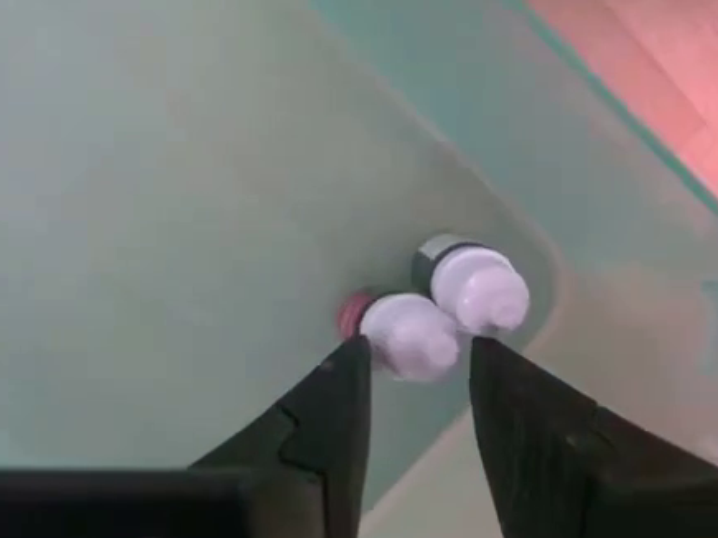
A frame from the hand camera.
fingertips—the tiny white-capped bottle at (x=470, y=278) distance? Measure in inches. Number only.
0.8

